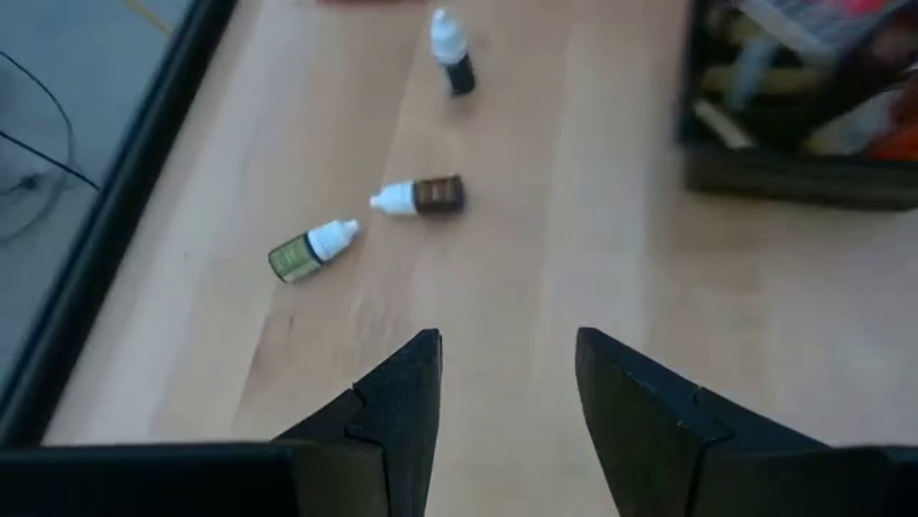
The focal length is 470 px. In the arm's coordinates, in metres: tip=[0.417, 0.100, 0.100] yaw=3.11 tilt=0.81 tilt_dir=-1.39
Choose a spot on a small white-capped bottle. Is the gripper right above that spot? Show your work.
Small white-capped bottle: at (301, 256)
Where the gripper would land: (537, 406)
Error right in the picture ~ -0.112 m
Error up in the picture ~ 0.073 m
Picture right, in the arm's axes = (cos(yaw), sin(yaw)) = (cos(3.11), sin(3.11)) = (-1.000, 0.032)
Picture up, in the arm's axes = (-sin(yaw), cos(yaw)) = (-0.032, -1.000)
Move = error right * picture right + error up * picture up = -0.112 * (-1.000, 0.032) + 0.073 * (-0.032, -1.000) = (0.110, -0.077) m
Target = tip + move = (0.417, 0.100) + (0.110, -0.077) = (0.527, 0.023) m
Distance to move = sqrt(0.110**2 + (-0.077)**2) = 0.134 m
Lined up (within 0.02 m)? 0.134 >= 0.02, so no
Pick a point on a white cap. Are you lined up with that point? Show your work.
White cap: at (330, 237)
Where the gripper would land: (537, 406)
Error right in the picture ~ -0.098 m
Error up in the picture ~ 0.083 m
Picture right, in the arm's axes = (cos(yaw), sin(yaw)) = (cos(3.11), sin(3.11)) = (-1.000, 0.032)
Picture up, in the arm's axes = (-sin(yaw), cos(yaw)) = (-0.032, -1.000)
Move = error right * picture right + error up * picture up = -0.098 * (-1.000, 0.032) + 0.083 * (-0.032, -1.000) = (0.095, -0.086) m
Target = tip + move = (0.417, 0.100) + (0.095, -0.086) = (0.512, 0.014) m
Distance to move = sqrt(0.095**2 + (-0.086)**2) = 0.128 m
Lined up (within 0.02 m)? 0.128 >= 0.02, so no
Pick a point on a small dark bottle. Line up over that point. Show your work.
Small dark bottle: at (448, 38)
Where the gripper would land: (537, 406)
Error right in the picture ~ -0.030 m
Error up in the picture ~ 0.174 m
Picture right, in the arm's axes = (cos(yaw), sin(yaw)) = (cos(3.11), sin(3.11)) = (-1.000, 0.032)
Picture up, in the arm's axes = (-sin(yaw), cos(yaw)) = (-0.032, -1.000)
Move = error right * picture right + error up * picture up = -0.030 * (-1.000, 0.032) + 0.174 * (-0.032, -1.000) = (0.024, -0.175) m
Target = tip + move = (0.417, 0.100) + (0.024, -0.175) = (0.441, -0.075) m
Distance to move = sqrt(0.024**2 + (-0.175)**2) = 0.177 m
Lined up before the move (within 0.02 m)? 0.177 >= 0.02, so no
